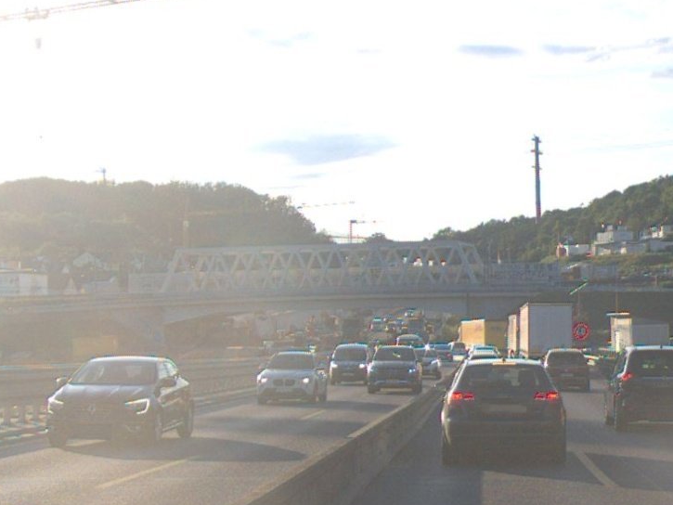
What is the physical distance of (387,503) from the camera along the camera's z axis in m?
15.4

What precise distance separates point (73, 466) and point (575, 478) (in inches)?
286

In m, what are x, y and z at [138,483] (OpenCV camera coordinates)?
(-2.35, 2.64, 18.28)

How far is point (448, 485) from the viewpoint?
55.8 feet

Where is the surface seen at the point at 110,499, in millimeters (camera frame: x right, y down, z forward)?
(-2408, 2531, 16406)

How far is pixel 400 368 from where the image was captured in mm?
56910

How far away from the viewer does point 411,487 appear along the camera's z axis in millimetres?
17035

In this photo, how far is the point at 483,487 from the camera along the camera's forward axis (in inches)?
659

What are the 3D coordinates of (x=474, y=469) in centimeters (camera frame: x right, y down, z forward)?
(179, 270, 1940)

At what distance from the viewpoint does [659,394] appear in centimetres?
2777

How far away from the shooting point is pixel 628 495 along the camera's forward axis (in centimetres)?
1558

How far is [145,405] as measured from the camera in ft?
86.2

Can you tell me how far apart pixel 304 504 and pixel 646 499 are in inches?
198

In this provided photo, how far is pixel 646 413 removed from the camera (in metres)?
27.9
